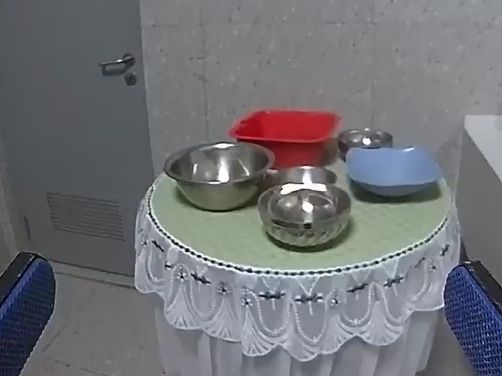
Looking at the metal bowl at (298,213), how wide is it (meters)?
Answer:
~0.117 m
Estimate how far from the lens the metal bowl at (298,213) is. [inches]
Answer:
~27.2 in
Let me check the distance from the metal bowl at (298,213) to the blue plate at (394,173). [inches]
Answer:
~9.2 in
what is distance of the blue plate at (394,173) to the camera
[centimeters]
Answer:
~83.8 cm
